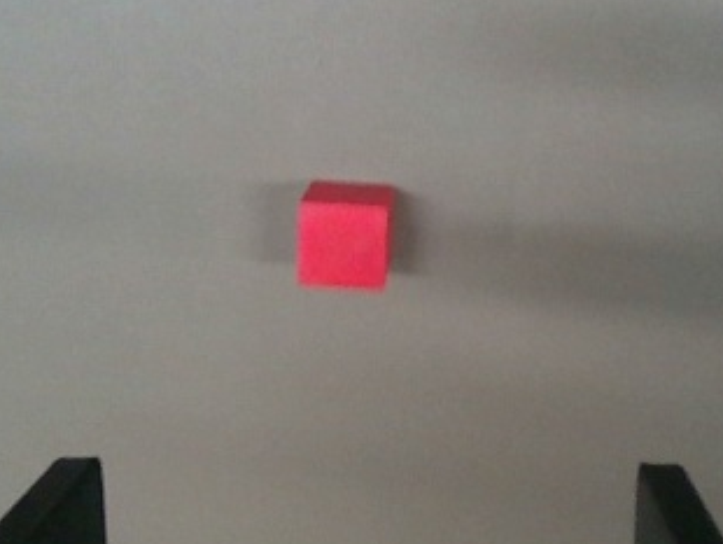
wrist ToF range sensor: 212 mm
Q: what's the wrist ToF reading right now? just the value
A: 212 mm
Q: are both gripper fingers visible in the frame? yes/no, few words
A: Yes, both are visible.
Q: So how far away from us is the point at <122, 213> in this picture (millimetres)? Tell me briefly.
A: Maybe 374 mm.
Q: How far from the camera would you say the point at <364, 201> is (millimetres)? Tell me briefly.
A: It's 346 mm away.
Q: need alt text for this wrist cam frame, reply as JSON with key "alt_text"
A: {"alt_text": "Wrist camera view of a small red cube on a plain grey surface, with dark gripper fingers at the bottom corners"}
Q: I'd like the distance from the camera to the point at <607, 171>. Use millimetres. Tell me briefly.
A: Looks like 345 mm.
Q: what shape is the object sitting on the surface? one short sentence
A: It's shaped like a cube.
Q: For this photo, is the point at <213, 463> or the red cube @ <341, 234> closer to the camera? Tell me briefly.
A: The red cube @ <341, 234>, I think.
